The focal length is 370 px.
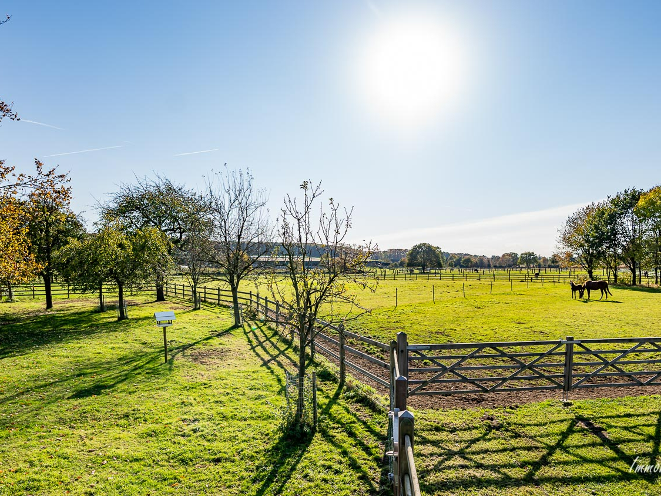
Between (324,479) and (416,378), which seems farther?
(416,378)

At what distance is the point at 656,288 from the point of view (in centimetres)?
3489

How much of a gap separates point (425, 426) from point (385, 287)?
1321 inches

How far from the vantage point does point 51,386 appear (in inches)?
364

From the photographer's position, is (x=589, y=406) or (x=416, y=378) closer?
(x=589, y=406)

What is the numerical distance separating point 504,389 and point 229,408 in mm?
5881

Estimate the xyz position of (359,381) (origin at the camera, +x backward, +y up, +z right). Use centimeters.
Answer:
(-988, -355, 74)

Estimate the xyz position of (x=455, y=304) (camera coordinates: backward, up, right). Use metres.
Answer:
(-24.47, -3.71, 8.03)

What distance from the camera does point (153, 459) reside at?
5.93m

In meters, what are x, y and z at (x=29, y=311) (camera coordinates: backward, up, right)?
(-22.09, -3.96, -18.85)

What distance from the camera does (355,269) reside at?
296 inches

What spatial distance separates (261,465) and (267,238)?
612 inches

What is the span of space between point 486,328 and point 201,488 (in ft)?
45.9

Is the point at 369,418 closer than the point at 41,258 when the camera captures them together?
Yes

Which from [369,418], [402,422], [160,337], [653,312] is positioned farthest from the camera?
[653,312]

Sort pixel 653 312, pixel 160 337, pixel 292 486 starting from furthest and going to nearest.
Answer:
1. pixel 653 312
2. pixel 160 337
3. pixel 292 486

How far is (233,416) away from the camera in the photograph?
7618 millimetres

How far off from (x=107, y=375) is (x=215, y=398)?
396 centimetres

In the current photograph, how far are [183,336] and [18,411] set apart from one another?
730 cm

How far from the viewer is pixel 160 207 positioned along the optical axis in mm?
29616

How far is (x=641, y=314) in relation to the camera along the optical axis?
1958 cm

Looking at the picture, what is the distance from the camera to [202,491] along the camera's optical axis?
5180 mm

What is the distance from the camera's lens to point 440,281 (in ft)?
154
